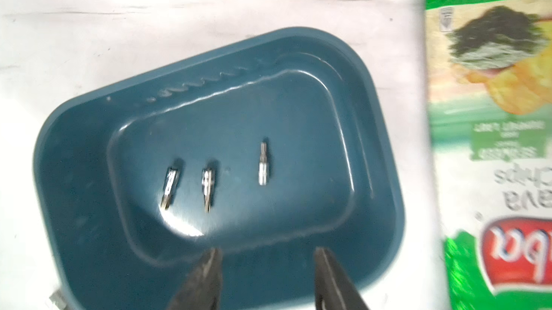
Left or right of the gripper: the chips bag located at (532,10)? Right.
how much further does the gripper need to advance to be level with the chips bag
[centimeters] 13.4 cm.
